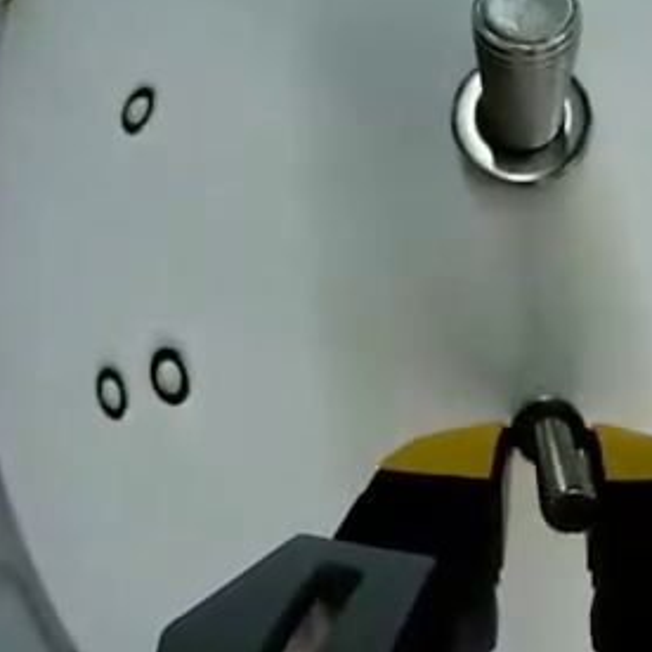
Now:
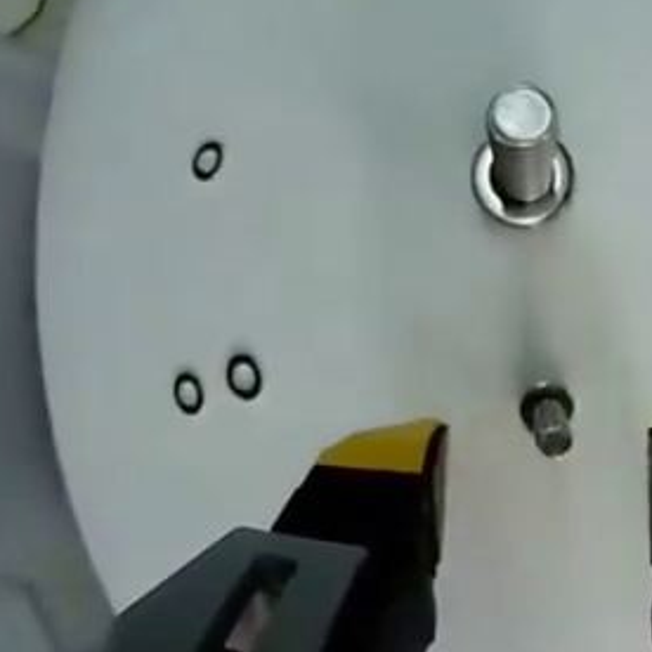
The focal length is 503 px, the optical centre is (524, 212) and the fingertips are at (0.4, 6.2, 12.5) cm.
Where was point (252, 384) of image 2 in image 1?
[178, 385]
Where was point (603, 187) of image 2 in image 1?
[621, 141]
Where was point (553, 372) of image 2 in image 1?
[557, 372]
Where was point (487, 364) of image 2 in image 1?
[470, 365]
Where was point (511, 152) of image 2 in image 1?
[514, 73]
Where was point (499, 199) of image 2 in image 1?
[490, 149]
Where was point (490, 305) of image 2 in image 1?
[475, 288]
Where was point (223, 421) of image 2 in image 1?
[148, 429]
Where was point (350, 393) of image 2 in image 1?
[294, 402]
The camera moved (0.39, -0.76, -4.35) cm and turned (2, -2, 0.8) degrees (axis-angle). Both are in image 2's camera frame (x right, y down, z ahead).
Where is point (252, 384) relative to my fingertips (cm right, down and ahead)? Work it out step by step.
Match in image 1: (178, 385)
Lens distortion: too large to triangulate
Estimated depth ≈ 17.3 cm
Right of the camera ≈ -11.0 cm
Down from the camera ≈ 6.9 cm
From the fingertips = (right, down, depth) − fingertips = (-11.0, 6.9, 17.3) − (0.4, 6.2, 12.5) = (-11.4, 0.7, 4.8) cm
Between the fingers? no
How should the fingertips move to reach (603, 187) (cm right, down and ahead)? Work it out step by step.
Match in image 1: (621, 141)
Lens distortion: small
With the camera's turn undone = (621, 141) rotated by (-2, 2, -0.8) degrees = (638, 157)
Disparity in x = 638 − 603 = 35 px
Pixels from centre = 638 − 524 = 114 px
Depth = (focal length × move right − pixels from centre × move ahead) / disparity = (503 × 0.39 − 114 × (-4.35)) / 35 = (196.17 − (-495.9)) / 35 = 692.07 / 35 = 19.8 cm
Right of the camera = (x − centre x) × depth / focal length = (603 − 524) × 19.8 / 503 = 3.1 cm
Down from the camera = (y − centre y) × depth / focal length = (187 − 212) × 19.8 / 503 = -1.0 cm
From the fingertips = (right, down, depth) − fingertips = (3.1, -1.0, 19.8) − (0.4, 6.2, 12.5) = (2.7, -7.2, 7.3) cm
Between the fingers? no
